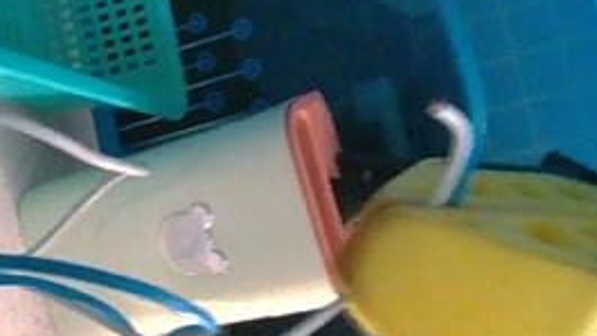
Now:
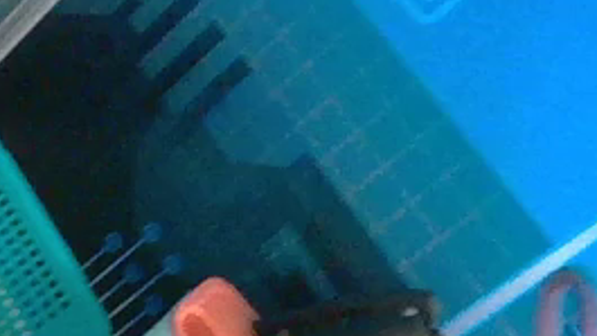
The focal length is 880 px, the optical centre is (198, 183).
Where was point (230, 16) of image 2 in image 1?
out of view
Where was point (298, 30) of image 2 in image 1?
out of view
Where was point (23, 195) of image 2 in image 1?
out of view
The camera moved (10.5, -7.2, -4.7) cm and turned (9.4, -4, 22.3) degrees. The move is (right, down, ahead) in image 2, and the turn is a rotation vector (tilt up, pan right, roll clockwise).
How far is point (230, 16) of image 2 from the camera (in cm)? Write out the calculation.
Same point in image 1: out of view, so can't triangulate
Estimated depth: about 79.7 cm
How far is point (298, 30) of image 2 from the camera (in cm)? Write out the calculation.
Same point in image 1: out of view, so can't triangulate
Estimated depth: about 76.7 cm
